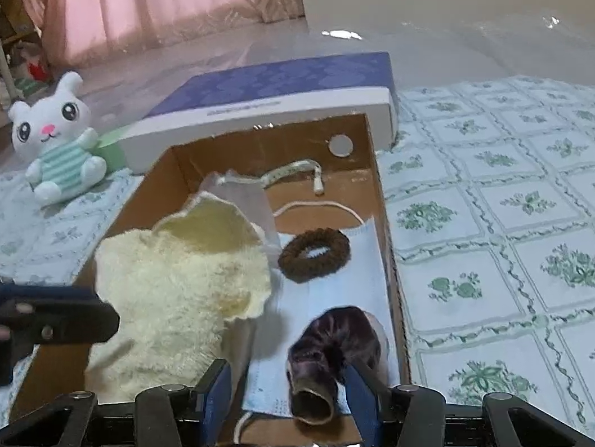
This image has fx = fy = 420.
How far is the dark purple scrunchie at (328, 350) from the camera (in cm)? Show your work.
True span ≈ 5.9 cm
Edges: (288, 391), (383, 330)
Span in the image = √((383 − 288)² + (391 − 330)²) = 113 px
Depth = focal length × true span ÷ span in the image = 420 × 5.9 ÷ 113 = 21.9 cm
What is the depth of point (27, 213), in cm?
54.3
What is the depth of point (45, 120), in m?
0.49
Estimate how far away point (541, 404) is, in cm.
19.9
